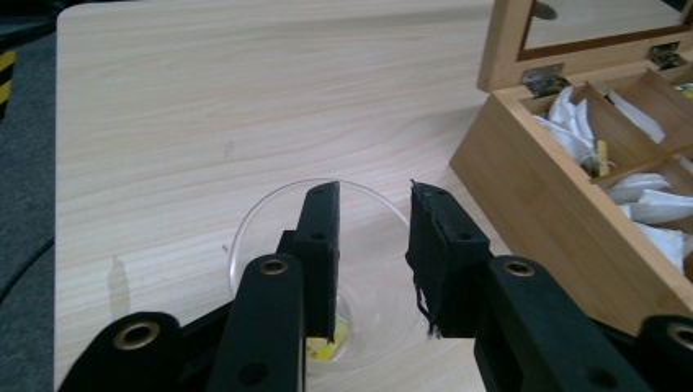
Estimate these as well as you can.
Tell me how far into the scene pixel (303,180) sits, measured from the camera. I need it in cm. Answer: Maybe 24.1 centimeters.
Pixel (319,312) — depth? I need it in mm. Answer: The depth is 79 millimeters.
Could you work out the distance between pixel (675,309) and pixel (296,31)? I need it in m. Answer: approx 0.365 meters
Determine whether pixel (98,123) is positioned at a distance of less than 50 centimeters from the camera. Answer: Yes
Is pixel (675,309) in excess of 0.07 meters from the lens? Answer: Yes
